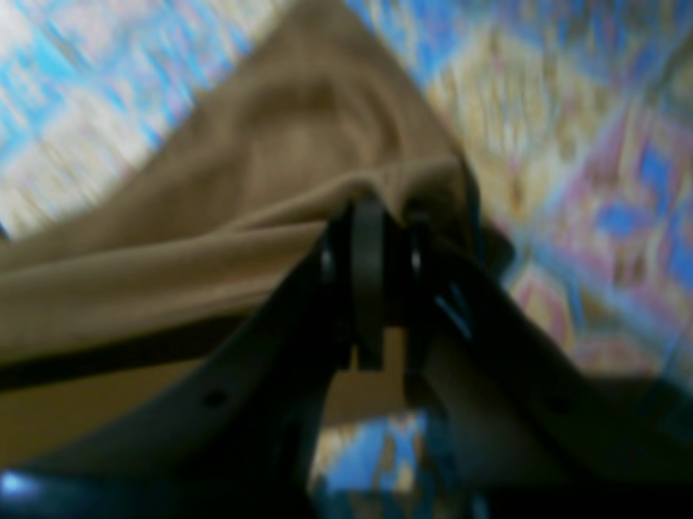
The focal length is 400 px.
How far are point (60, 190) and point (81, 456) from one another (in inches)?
10.03

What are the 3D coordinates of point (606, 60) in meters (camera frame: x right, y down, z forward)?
(0.136, -0.104, 0.193)

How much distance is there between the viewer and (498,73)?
206 millimetres

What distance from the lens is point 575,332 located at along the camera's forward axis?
15.9 centimetres

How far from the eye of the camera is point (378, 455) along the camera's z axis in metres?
0.165

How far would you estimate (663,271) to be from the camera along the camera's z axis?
157mm

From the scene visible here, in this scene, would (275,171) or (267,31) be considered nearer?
(275,171)

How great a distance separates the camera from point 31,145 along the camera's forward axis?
269 millimetres

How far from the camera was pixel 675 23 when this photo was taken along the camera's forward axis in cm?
19.0

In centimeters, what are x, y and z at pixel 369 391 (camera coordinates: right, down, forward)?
(1.0, 5.5, 16.5)

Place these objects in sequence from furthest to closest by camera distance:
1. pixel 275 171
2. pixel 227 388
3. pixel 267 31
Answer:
pixel 267 31 → pixel 275 171 → pixel 227 388

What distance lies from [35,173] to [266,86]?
0.164 meters

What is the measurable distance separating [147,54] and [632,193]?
295mm

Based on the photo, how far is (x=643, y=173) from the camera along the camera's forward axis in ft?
0.565

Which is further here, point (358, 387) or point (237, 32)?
point (237, 32)

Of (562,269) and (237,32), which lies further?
(237,32)

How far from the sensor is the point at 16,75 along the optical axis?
0.949ft

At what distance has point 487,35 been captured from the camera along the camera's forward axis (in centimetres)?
21.4

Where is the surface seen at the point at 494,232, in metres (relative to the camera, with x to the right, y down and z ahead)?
(0.070, -0.013, 0.181)

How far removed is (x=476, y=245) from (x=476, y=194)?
1.05 inches

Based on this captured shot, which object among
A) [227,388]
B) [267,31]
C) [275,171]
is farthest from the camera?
[267,31]

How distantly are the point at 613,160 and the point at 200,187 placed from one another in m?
0.201

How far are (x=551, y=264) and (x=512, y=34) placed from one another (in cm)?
13.3
